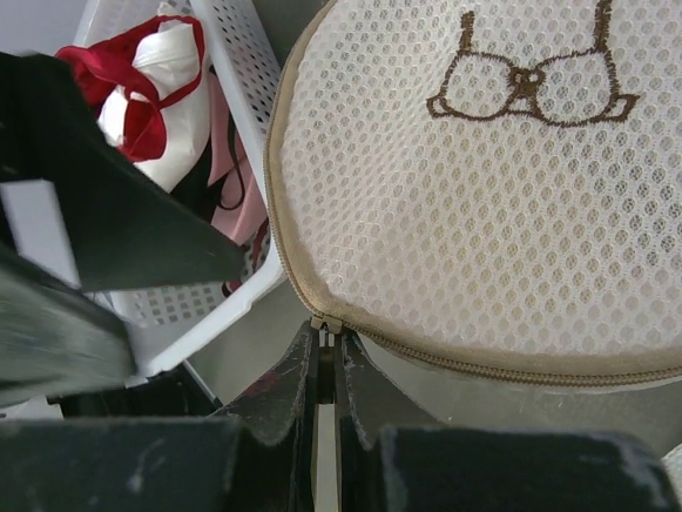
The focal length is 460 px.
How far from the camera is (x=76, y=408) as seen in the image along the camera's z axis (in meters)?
0.456

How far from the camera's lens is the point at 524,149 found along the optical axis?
0.119 meters

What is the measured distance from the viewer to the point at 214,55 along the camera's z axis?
0.304m

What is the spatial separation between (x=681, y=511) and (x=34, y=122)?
8.81 inches

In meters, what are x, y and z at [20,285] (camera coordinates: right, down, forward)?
(-0.068, 0.006, 0.097)

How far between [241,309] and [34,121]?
0.159 m

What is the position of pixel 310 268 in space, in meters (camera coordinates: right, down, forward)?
(-0.009, 0.004, 0.132)

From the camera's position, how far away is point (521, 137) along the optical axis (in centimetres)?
12.0

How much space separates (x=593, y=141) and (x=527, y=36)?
0.120 ft

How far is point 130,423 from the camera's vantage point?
0.110ft

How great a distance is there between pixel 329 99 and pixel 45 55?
12.3 cm

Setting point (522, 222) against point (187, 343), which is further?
point (187, 343)

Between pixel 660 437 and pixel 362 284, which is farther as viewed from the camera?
pixel 660 437

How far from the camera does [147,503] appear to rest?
0.030 metres

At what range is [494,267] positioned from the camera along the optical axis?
11.4cm

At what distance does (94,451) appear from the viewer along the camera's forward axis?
0.032m

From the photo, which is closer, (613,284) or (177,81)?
(613,284)
